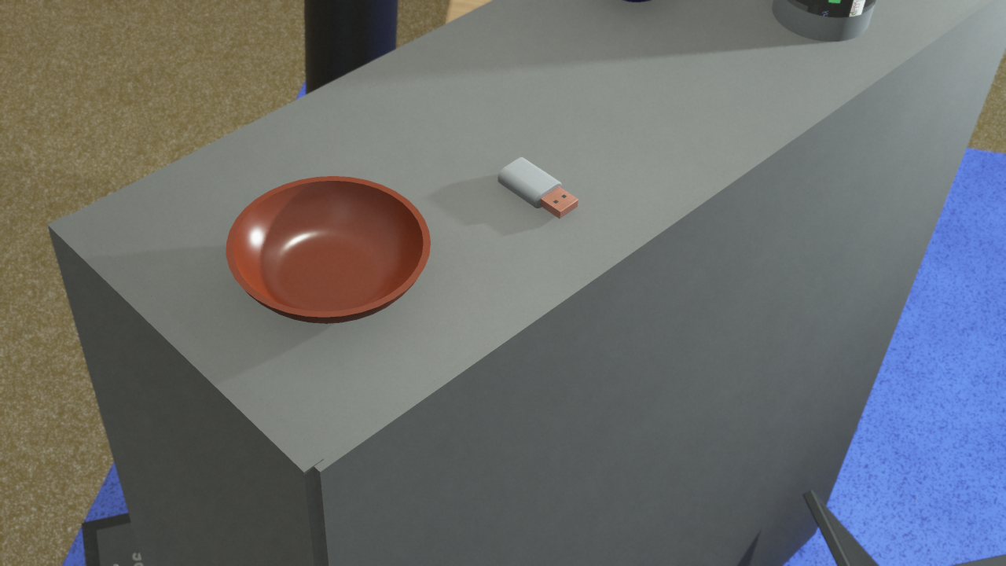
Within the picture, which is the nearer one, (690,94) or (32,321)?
(690,94)

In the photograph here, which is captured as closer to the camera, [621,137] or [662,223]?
[662,223]

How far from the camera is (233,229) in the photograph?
0.524 meters

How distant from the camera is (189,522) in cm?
62.0

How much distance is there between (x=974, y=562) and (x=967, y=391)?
21.0cm

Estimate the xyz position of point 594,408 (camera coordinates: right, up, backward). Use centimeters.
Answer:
(4.4, -6.0, -62.1)

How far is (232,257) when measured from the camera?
513 millimetres

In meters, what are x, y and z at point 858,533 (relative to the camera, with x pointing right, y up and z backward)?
(0.316, -0.222, -1.147)

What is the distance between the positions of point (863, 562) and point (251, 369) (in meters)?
0.649

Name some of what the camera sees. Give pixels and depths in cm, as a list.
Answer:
- bowl (328, 248): 54.4 cm

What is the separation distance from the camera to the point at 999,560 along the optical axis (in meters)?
1.120

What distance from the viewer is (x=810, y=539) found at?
44.87 inches

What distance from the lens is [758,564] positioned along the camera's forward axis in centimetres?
105.0

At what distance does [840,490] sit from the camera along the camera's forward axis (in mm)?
1179

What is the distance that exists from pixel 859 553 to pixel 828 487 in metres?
0.086

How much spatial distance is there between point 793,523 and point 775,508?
8.3 centimetres

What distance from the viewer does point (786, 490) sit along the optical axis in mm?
981

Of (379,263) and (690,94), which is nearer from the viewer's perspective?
(379,263)
